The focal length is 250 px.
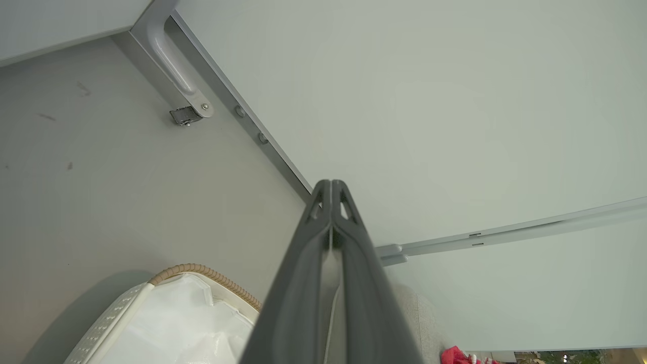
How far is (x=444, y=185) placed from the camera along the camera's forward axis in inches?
26.83

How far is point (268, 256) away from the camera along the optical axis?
65.9cm

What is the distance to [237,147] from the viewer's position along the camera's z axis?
680 mm

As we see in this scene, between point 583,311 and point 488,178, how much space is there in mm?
846

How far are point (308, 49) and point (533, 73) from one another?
17.51 inches

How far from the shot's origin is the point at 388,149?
2.113ft

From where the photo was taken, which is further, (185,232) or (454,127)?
(454,127)

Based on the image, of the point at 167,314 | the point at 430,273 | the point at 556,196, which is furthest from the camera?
the point at 430,273

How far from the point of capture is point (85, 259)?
352 millimetres

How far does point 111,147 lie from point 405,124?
59.7cm

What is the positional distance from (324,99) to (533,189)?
0.59 m

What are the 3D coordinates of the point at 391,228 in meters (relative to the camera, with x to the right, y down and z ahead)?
(0.232, 0.184, 0.837)

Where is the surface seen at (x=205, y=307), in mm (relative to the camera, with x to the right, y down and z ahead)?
(-192, 217, 395)

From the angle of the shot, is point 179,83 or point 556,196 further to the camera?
point 556,196

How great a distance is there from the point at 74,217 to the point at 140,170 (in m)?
0.13

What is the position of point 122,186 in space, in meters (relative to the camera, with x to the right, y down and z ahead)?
(-0.353, 0.022, 0.422)

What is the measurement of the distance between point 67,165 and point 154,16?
285 millimetres

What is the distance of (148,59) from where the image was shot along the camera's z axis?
527mm

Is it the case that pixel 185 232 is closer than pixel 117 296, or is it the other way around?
pixel 117 296

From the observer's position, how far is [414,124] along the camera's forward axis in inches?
22.95

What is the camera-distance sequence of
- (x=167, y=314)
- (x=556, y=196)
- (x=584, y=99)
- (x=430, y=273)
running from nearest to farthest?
(x=167, y=314) → (x=584, y=99) → (x=556, y=196) → (x=430, y=273)

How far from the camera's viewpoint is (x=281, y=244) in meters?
0.71

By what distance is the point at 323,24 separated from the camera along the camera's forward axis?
0.49m
